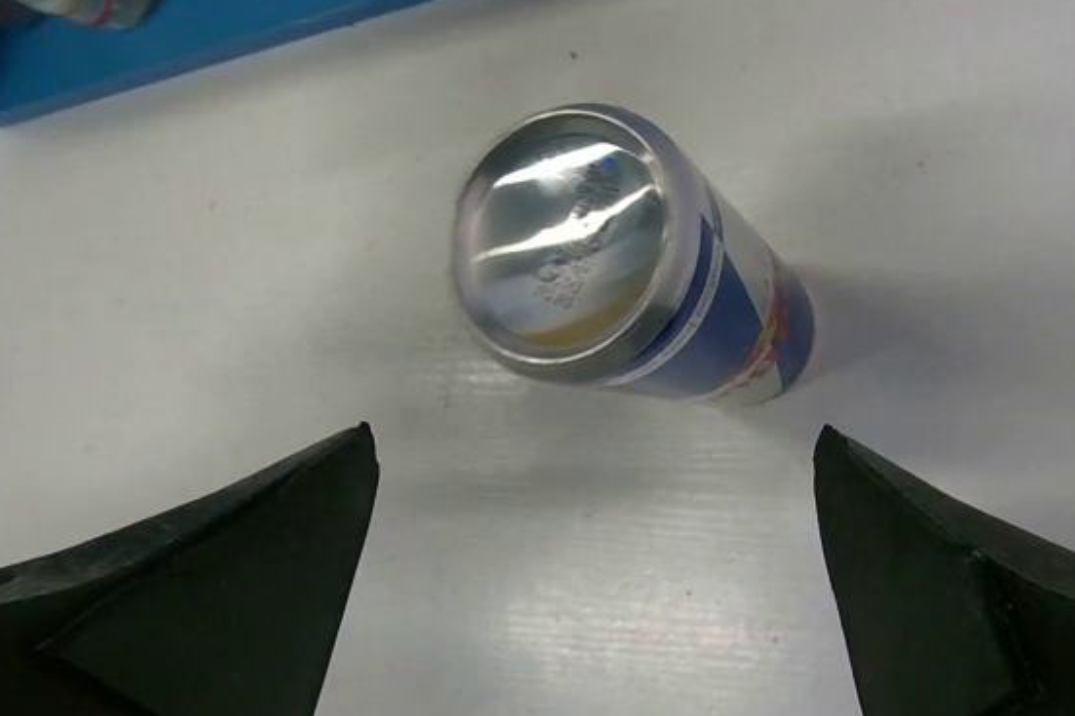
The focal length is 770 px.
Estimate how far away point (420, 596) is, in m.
0.300
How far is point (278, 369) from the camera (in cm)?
34.1
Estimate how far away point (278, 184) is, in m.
0.352
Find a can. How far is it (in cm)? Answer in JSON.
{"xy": [605, 272], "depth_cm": 13.2}
